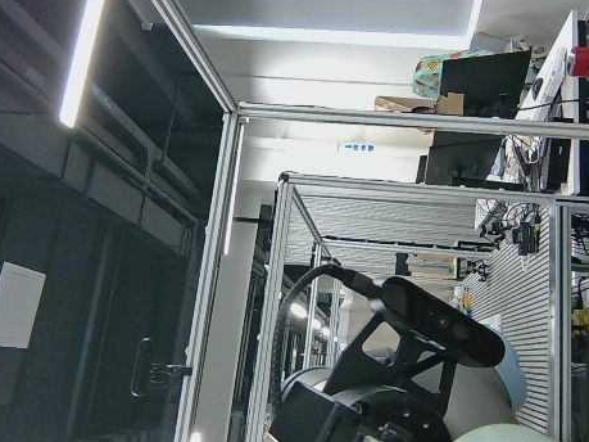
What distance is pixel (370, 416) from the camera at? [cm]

31.8 centimetres

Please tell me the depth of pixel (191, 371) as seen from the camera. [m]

1.442 metres

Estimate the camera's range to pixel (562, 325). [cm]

184.0 centimetres

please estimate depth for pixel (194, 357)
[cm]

145.4 centimetres

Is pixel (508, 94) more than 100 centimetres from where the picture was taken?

Yep

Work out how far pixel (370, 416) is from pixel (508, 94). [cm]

210.7 centimetres

